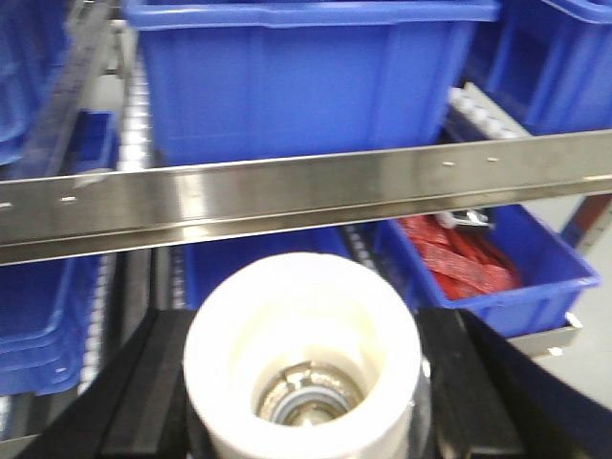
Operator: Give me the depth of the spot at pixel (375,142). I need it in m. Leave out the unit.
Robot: 0.553
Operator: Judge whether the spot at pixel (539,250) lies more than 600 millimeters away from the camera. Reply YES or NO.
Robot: YES.
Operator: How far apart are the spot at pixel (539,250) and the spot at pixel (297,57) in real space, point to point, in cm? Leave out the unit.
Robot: 87.8
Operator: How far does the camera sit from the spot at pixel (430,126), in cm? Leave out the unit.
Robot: 56.6
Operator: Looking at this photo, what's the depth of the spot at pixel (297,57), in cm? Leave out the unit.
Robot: 45.1
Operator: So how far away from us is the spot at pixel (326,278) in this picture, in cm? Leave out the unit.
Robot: 11.0
